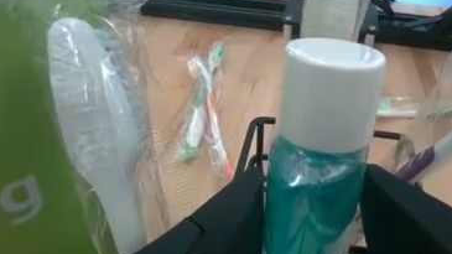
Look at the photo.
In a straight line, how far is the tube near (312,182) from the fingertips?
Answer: about 2.0 cm
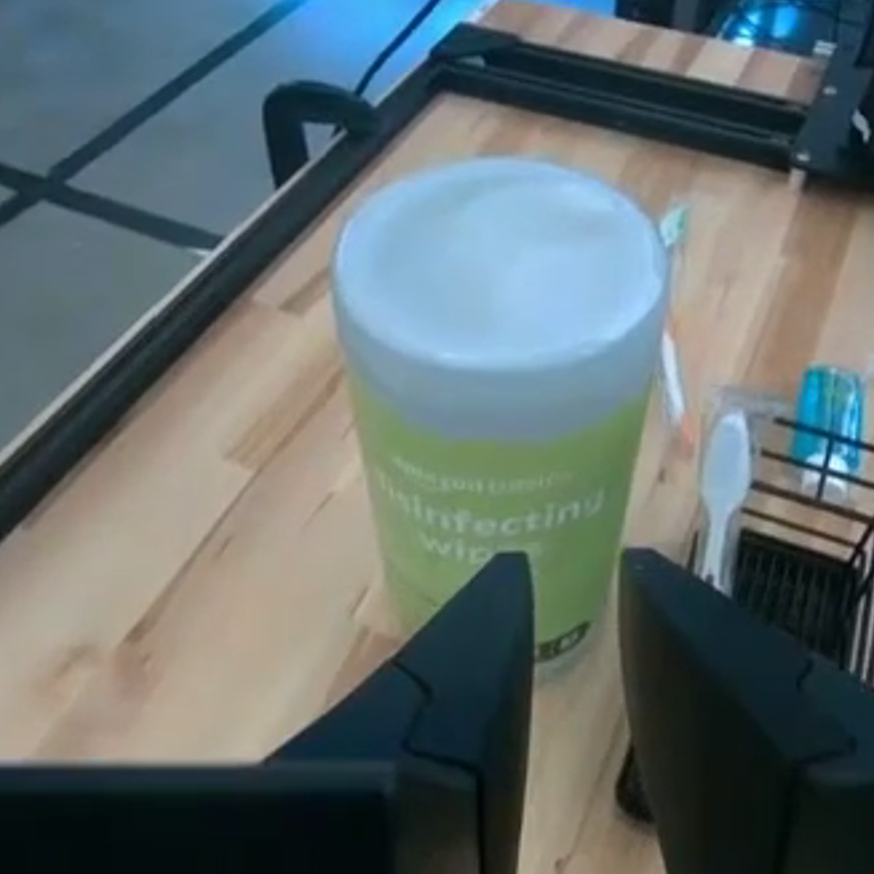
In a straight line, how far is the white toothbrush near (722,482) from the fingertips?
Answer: about 16.5 cm
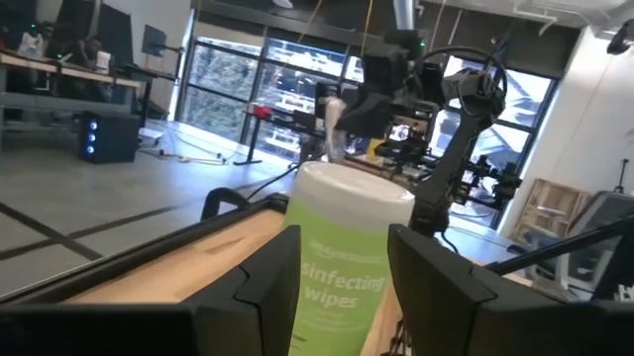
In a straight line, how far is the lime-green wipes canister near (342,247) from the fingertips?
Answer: about 14.2 cm
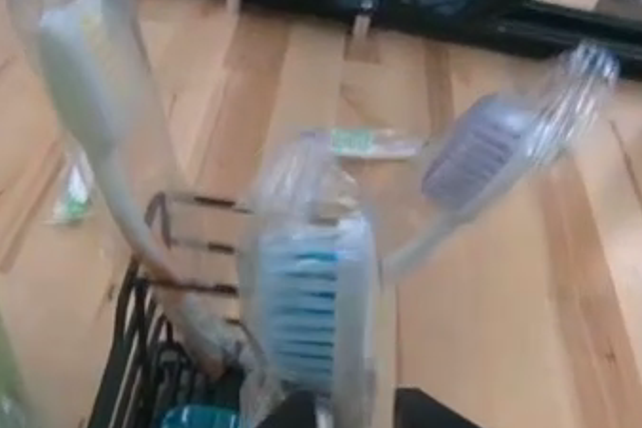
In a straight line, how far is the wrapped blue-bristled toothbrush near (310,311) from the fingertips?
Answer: about 2.1 cm
